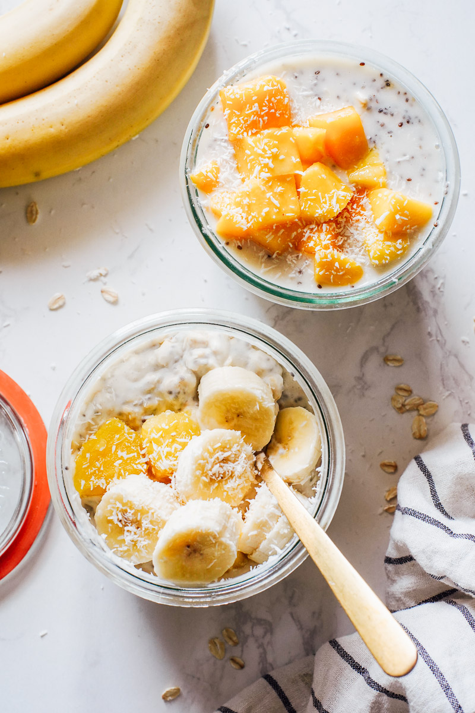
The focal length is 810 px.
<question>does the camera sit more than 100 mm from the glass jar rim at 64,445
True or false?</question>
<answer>True.</answer>
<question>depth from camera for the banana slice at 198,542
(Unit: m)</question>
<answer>0.269 m.</answer>
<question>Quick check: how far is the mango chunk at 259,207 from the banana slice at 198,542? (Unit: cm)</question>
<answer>11.8 cm.</answer>
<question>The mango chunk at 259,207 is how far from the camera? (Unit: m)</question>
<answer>0.286 m.</answer>
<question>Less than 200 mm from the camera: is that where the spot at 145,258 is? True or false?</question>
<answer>False.</answer>
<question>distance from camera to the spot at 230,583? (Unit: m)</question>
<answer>0.290 m.</answer>
